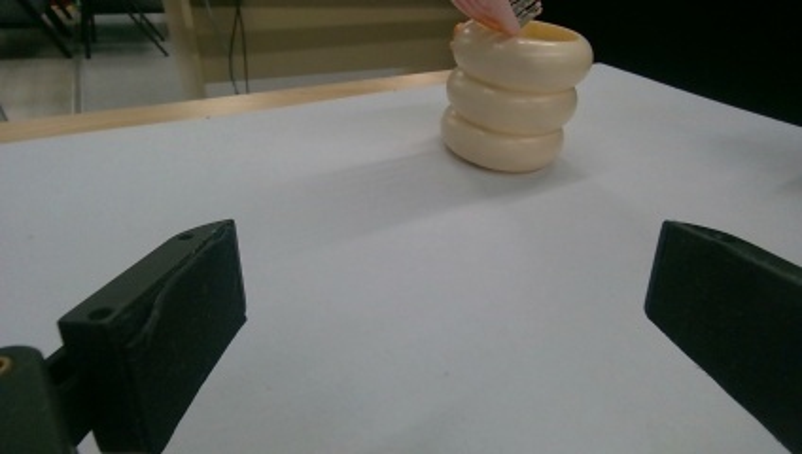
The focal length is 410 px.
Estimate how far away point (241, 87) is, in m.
1.486
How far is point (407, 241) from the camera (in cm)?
25.3
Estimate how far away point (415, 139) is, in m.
0.370
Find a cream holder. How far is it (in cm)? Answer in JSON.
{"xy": [517, 74], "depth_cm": 27.9}
